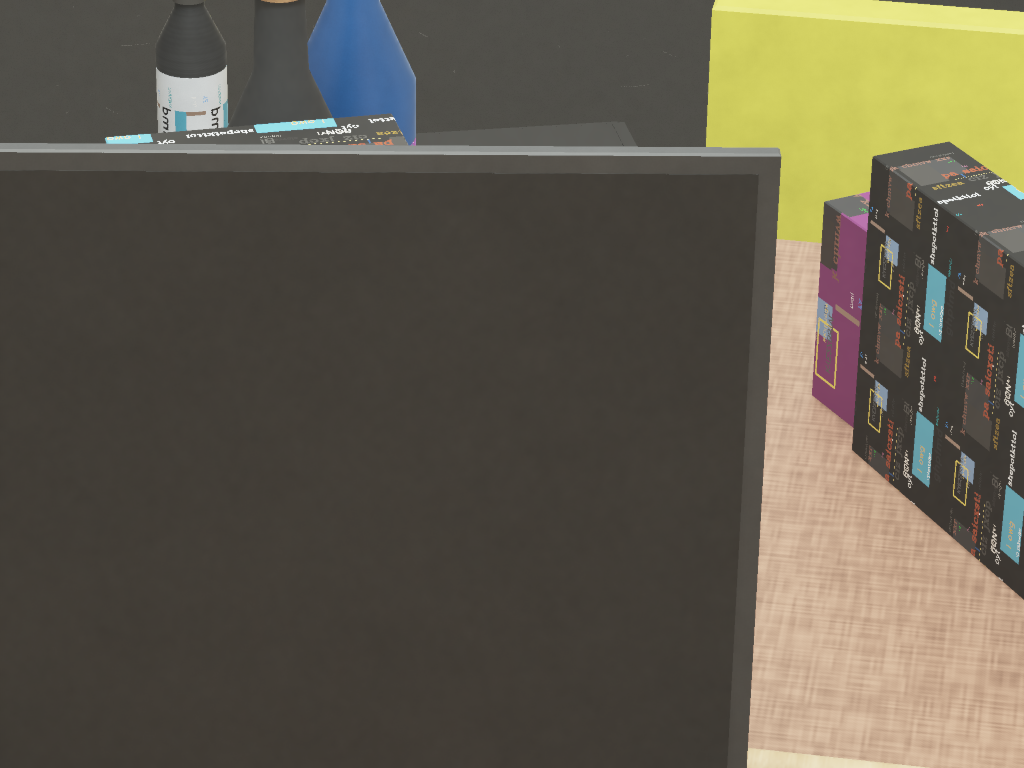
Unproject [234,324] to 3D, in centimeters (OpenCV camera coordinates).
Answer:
(-11.7, -2.5, 144.8)

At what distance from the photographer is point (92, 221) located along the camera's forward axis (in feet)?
4.67

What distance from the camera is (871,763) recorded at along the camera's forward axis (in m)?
1.73

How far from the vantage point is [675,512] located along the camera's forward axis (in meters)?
1.50

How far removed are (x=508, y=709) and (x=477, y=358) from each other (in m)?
0.18

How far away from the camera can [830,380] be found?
2.10 metres

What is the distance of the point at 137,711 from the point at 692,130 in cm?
334.8

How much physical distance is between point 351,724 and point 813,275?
0.82 metres

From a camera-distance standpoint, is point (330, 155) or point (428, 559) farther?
point (428, 559)

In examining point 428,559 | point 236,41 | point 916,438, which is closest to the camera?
point 428,559

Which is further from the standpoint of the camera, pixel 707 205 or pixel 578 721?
pixel 578 721

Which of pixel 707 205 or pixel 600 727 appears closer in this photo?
pixel 707 205

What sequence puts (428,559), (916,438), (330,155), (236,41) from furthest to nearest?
(236,41) > (916,438) > (428,559) > (330,155)

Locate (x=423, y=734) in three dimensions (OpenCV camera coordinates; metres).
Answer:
(-0.040, 0.158, 1.547)

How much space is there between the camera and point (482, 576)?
4.949 ft

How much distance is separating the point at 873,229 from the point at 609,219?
0.59 meters

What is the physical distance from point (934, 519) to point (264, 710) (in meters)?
0.58

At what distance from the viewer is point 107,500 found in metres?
1.49

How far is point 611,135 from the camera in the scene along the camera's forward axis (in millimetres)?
3173

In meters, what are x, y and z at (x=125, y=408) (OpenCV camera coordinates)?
(-0.165, 0.010, 1.466)

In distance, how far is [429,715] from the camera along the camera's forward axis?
1.54 metres

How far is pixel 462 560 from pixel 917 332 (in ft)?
1.77

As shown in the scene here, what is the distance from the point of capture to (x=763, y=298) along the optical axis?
1447mm
